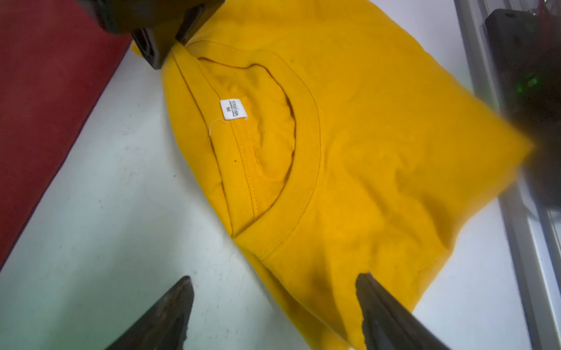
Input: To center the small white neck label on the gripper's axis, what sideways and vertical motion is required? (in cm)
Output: left: 3.3 cm / up: 6.2 cm
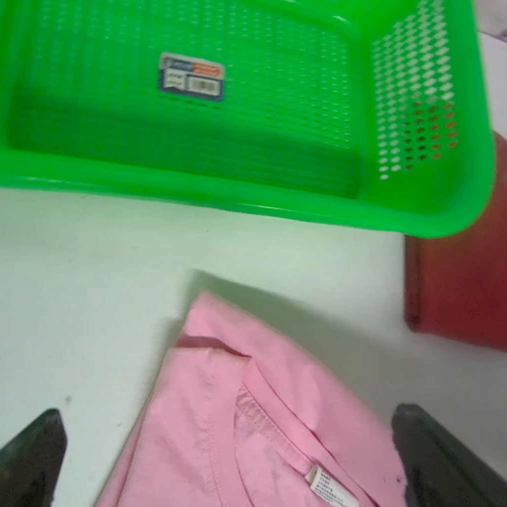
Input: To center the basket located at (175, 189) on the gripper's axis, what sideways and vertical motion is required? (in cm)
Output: left: 3.0 cm / up: 2.8 cm
